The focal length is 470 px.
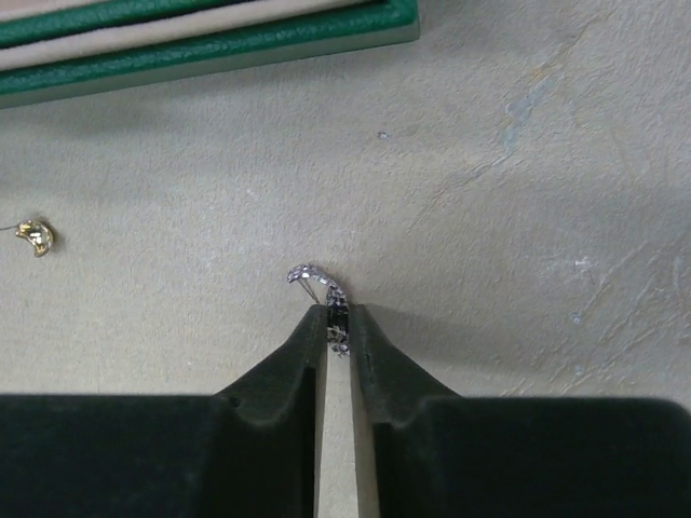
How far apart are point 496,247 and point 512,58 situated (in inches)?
2.00

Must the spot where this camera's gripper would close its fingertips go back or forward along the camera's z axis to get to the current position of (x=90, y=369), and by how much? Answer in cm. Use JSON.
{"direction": "forward", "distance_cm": 2.9}

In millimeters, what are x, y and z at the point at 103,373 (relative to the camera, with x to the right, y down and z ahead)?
(-94, 44, 179)

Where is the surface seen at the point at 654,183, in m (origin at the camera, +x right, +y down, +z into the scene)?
(0.082, -0.020, 0.125)

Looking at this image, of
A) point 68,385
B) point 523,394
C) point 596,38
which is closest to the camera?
point 596,38

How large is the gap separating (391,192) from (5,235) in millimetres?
134

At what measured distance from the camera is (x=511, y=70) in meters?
0.120

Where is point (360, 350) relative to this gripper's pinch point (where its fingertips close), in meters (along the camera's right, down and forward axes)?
(0.006, 0.003, -0.044)

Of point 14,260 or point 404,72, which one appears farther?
point 14,260

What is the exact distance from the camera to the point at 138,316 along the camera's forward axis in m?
0.166

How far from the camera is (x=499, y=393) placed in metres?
0.156

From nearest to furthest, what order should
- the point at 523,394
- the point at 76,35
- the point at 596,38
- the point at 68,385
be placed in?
1. the point at 76,35
2. the point at 596,38
3. the point at 523,394
4. the point at 68,385

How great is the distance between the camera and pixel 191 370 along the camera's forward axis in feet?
0.563

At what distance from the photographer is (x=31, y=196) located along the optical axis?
154mm

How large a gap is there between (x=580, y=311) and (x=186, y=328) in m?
0.130

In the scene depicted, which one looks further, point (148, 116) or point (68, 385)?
point (68, 385)

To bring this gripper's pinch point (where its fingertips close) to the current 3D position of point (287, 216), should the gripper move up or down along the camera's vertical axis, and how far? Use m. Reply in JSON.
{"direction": "up", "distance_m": 0.031}

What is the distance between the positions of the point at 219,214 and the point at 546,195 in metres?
0.096

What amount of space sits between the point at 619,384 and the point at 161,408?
156 mm

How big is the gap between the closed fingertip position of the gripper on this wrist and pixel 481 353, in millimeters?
48

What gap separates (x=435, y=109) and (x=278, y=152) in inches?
1.80

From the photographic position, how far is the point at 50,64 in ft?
0.251

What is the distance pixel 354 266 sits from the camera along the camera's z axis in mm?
146

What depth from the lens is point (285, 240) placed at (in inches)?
5.76

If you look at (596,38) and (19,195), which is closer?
(596,38)

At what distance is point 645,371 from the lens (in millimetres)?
145

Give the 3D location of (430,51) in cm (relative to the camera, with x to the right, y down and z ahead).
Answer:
(2.2, -5.3, 12.1)
